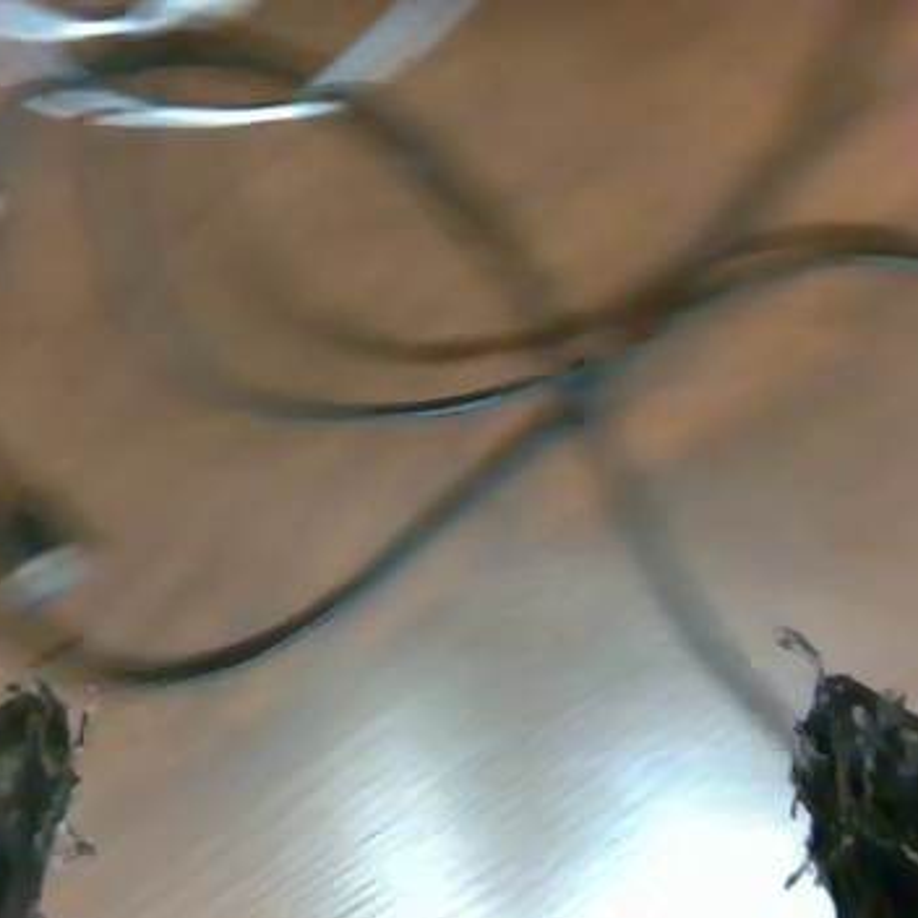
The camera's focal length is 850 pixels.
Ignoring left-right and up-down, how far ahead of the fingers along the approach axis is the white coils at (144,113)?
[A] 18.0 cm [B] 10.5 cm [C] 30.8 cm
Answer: [A]
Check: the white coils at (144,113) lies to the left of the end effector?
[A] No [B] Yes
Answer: [B]
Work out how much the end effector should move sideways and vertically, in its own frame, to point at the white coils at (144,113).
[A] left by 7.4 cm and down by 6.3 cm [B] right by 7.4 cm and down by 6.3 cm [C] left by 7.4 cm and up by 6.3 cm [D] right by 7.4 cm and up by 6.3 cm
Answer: [C]
